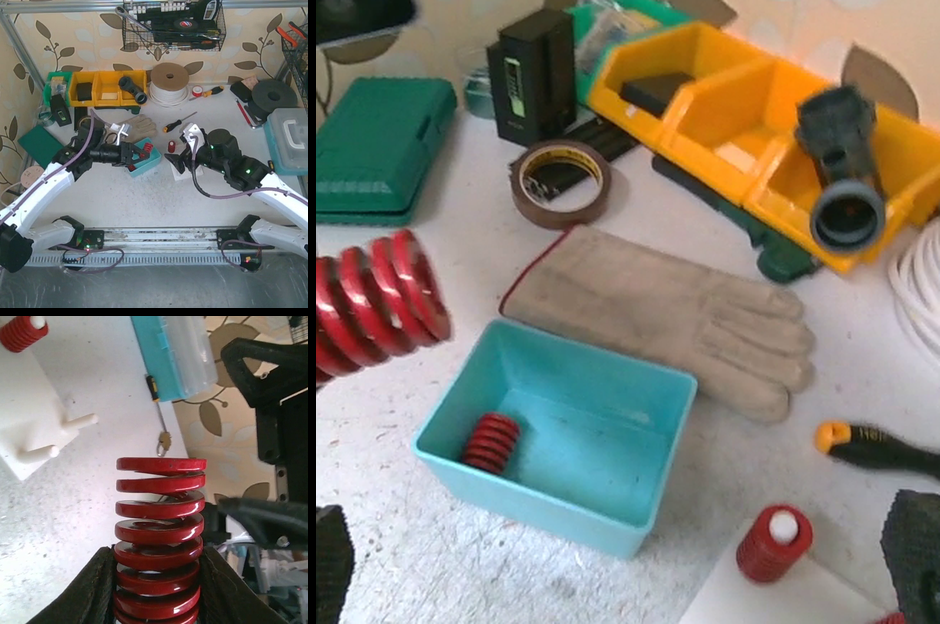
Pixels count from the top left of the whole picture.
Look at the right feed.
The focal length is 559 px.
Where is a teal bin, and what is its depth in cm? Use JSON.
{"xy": [534, 498], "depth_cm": 30.3}
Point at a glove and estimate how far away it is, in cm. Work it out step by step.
Position in the image: (664, 316)
Opposite edges: (538, 258), (813, 374)
Apparent size = √((813 − 538)² + (374 − 258)²) = 298 px
Physical size ≈ 24.8 cm
Depth = focal length × physical size ÷ apparent size = 559 × 24.8 ÷ 298 = 46.5 cm
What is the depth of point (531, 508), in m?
0.321
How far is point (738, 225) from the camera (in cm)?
55.0
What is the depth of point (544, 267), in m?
0.487
